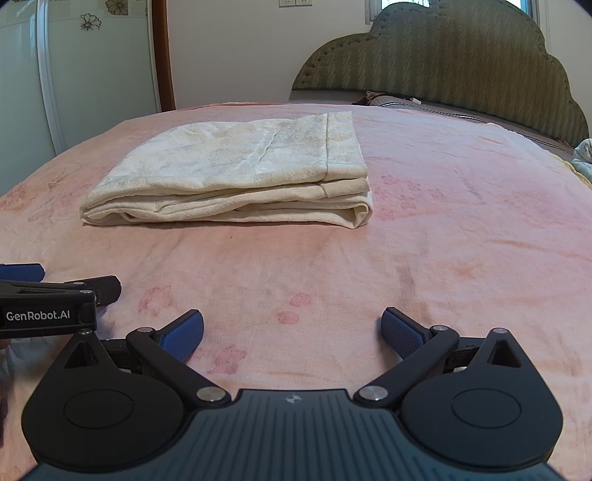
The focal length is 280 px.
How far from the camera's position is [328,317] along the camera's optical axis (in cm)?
15.6

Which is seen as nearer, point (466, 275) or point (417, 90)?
point (466, 275)

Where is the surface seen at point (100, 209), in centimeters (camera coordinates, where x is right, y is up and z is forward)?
(-19.1, 4.1, 22.1)

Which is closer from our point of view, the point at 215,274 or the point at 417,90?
the point at 215,274

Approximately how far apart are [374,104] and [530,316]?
1241 millimetres

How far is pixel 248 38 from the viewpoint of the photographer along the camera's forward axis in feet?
3.915

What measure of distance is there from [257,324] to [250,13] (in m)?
1.660

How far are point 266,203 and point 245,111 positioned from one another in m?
0.511

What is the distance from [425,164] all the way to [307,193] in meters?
0.232

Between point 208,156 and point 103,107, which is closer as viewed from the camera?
point 208,156

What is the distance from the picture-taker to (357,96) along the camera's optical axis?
1335 millimetres

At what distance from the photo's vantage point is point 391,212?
0.245 meters

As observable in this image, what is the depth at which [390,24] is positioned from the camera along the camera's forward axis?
102.7 cm

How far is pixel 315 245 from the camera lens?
0.209 meters

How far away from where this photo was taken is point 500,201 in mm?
267

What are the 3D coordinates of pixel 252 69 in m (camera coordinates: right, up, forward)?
(-0.246, 1.021, 1.314)

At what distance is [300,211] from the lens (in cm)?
23.2
